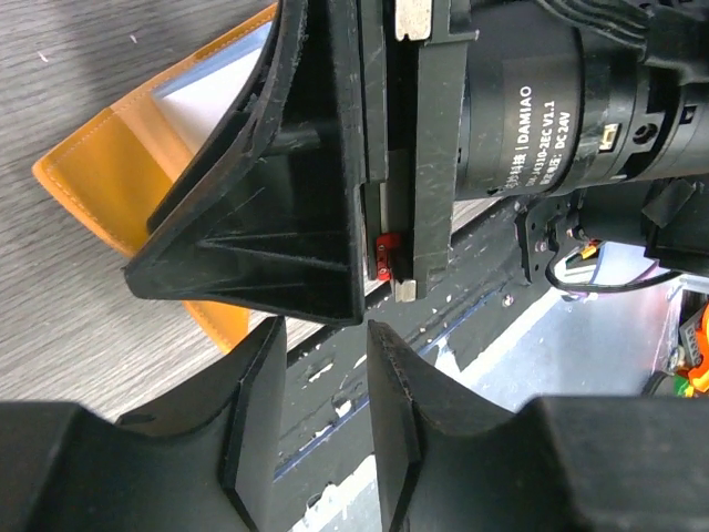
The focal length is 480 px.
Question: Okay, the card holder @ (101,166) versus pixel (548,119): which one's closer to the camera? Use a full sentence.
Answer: Comparing the card holder @ (101,166) and pixel (548,119), the smaller distance from the camera belongs to pixel (548,119).

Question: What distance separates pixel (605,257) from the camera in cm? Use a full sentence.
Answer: From the lens, pixel (605,257) is about 51cm away.

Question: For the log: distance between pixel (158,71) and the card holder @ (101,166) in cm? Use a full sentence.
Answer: Pixel (158,71) and the card holder @ (101,166) are 5cm apart.

